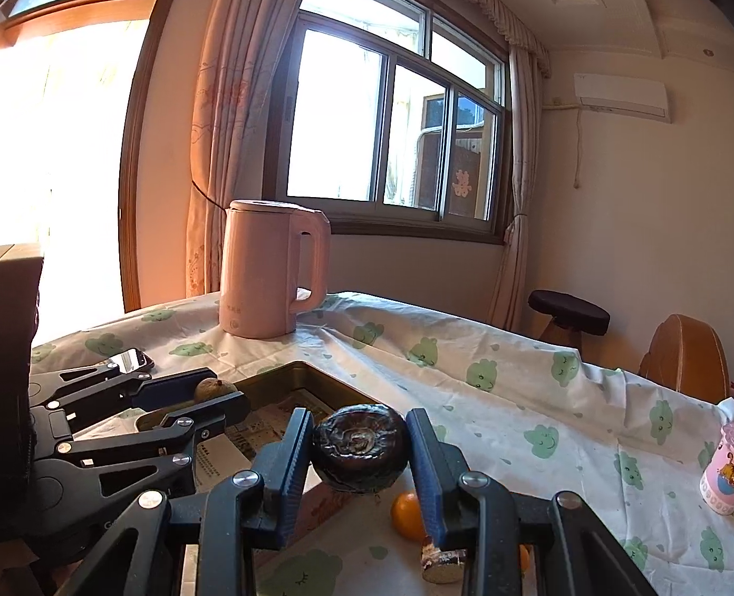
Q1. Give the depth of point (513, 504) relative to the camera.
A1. approximately 6.1 cm

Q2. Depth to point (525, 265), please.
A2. approximately 226.4 cm

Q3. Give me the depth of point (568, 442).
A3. approximately 29.9 cm

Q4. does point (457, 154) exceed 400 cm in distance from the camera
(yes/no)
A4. no

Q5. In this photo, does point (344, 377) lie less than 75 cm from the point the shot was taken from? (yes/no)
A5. yes

